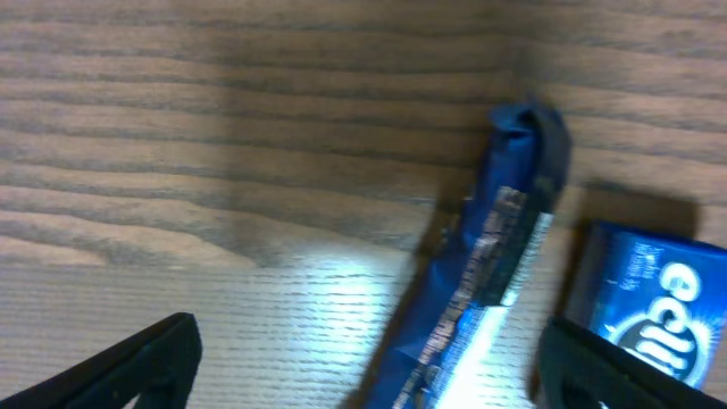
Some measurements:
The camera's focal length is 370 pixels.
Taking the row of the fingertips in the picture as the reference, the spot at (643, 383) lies below it.
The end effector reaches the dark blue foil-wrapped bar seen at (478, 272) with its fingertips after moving 0.03 metres to the right, 0.01 metres up and 0.02 metres forward.
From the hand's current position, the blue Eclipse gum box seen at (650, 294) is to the right.
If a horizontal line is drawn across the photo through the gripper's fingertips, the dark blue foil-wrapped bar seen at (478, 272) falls above it.
